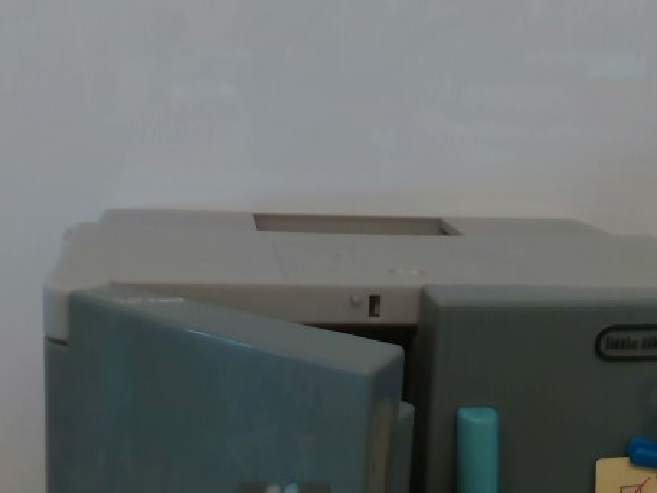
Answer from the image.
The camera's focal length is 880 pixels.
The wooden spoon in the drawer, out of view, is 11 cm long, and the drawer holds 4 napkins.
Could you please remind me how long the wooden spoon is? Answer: 11 cm
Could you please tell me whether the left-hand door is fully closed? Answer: No, the left-hand door is standing partly open.
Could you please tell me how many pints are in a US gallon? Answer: There are 8 pints in a US gallon.
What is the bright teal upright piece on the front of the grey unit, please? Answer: It is a door handle.
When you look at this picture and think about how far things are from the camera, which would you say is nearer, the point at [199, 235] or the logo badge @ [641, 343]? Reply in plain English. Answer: Depth-wise, of the point at [199, 235] and the logo badge @ [641, 343], the nearer is the logo badge @ [641, 343].
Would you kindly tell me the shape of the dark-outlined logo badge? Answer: A rounded, elongated oval
